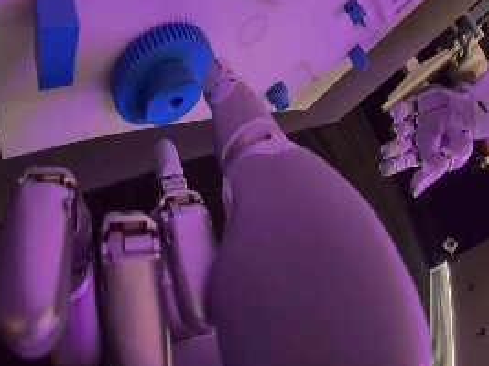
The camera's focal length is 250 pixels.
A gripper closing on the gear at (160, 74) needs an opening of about 6 centimeters.
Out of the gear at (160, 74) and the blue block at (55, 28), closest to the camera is the blue block.
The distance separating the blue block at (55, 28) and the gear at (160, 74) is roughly 6 centimeters.
